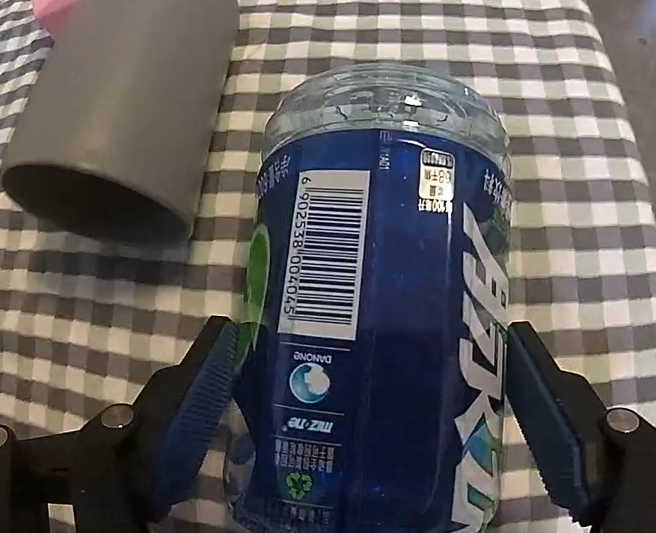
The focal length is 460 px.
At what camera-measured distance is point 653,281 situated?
0.14 meters

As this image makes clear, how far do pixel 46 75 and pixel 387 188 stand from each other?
0.12 m

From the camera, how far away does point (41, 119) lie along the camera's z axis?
11.3 cm

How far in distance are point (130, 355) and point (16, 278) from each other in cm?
7.4

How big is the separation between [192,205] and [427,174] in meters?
0.08

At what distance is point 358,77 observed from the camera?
0.10 metres

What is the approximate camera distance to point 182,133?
0.443 feet

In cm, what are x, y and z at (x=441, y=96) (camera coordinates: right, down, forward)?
(2.6, -3.9, 9.9)

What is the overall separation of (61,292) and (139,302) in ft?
0.13

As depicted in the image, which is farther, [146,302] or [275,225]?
[146,302]

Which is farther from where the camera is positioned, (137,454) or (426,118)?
(426,118)

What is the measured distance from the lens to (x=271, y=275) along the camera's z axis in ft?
0.32

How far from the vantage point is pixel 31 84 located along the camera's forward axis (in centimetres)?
20.7

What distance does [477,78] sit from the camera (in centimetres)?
17.3

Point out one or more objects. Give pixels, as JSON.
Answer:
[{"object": "blue-labelled clear plastic cup", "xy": [379, 324]}]

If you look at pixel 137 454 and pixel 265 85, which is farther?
pixel 265 85

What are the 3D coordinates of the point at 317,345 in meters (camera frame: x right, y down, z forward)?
(-0.002, 0.015, 0.088)

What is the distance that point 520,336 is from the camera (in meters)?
0.10
